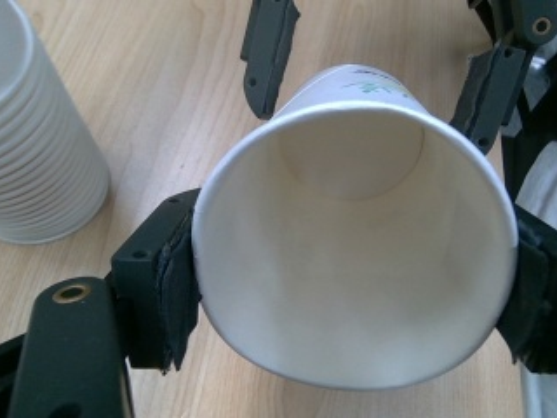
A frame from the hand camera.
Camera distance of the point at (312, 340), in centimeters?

9.0

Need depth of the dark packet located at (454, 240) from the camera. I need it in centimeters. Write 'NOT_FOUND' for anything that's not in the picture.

NOT_FOUND

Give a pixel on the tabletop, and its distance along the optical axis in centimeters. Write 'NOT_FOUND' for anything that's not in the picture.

(169, 79), 25.9 cm

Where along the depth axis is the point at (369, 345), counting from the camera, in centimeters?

8.9

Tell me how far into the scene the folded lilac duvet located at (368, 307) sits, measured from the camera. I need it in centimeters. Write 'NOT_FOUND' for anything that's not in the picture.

NOT_FOUND

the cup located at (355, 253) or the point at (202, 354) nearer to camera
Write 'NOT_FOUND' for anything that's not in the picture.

cup located at (355, 253)

